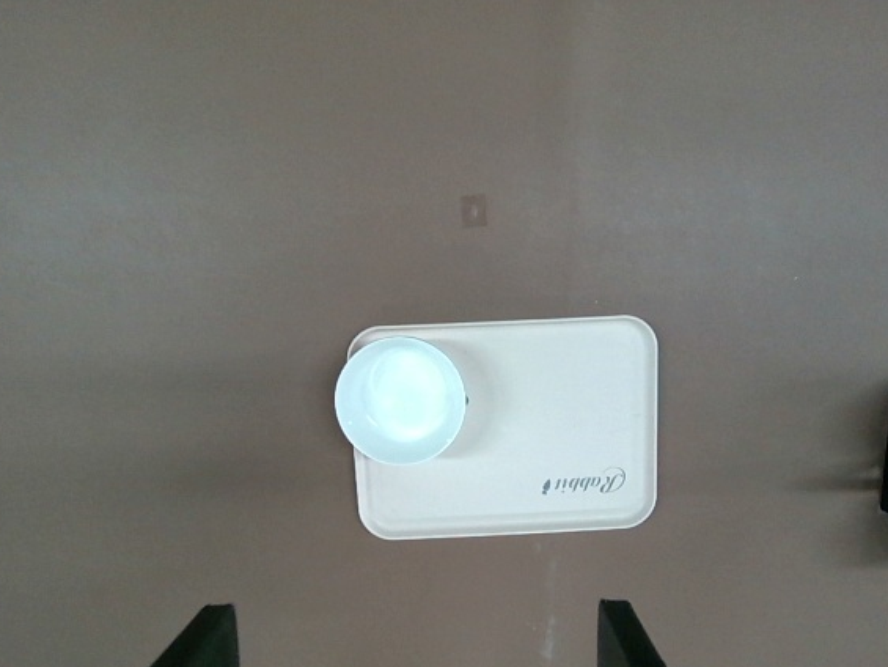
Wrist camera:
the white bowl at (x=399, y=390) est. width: 12cm
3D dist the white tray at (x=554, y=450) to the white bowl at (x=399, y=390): 17cm
